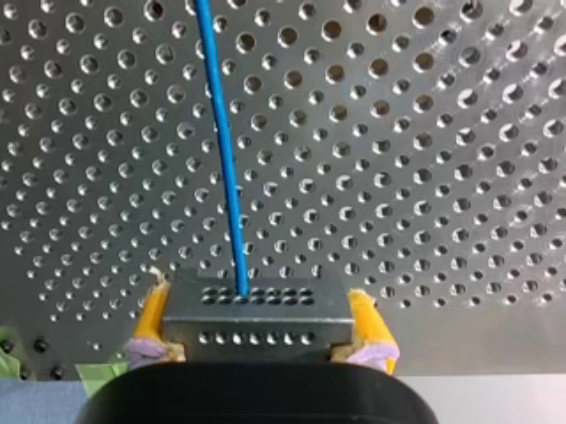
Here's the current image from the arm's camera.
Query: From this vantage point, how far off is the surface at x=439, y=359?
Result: 14.2 in
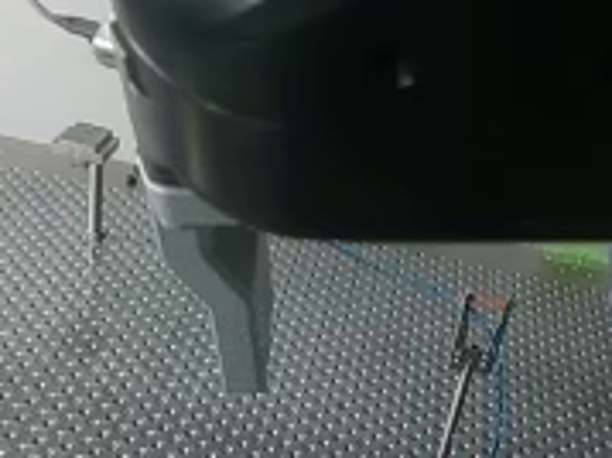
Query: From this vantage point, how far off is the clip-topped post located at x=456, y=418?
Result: 29.2 in
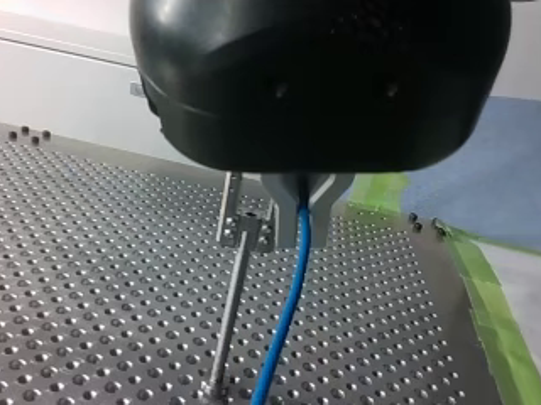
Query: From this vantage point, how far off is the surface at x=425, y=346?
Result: 16.3 in
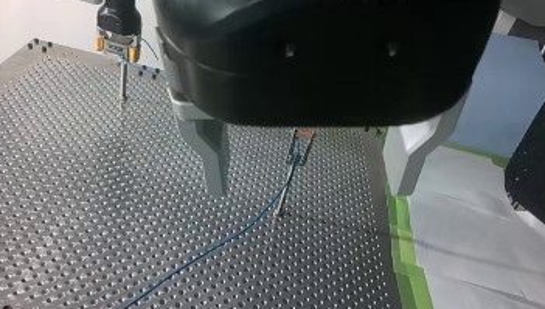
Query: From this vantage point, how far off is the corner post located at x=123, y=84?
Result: 37.2 in
